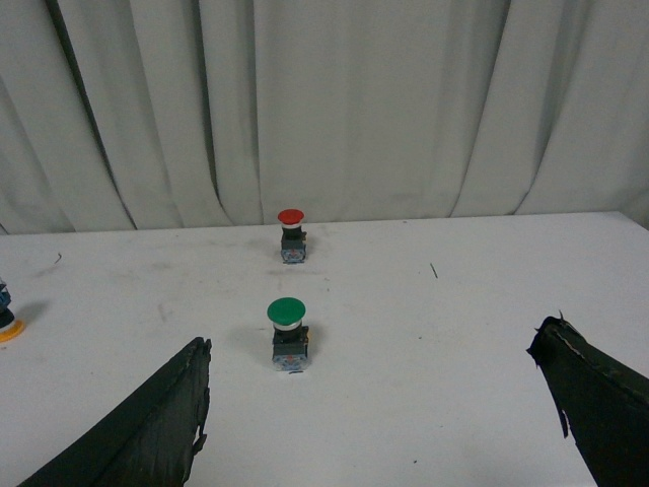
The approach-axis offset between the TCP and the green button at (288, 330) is 23 centimetres.
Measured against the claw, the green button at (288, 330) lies left.
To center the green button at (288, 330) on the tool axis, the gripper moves 5 centimetres to the left and 20 centimetres down.
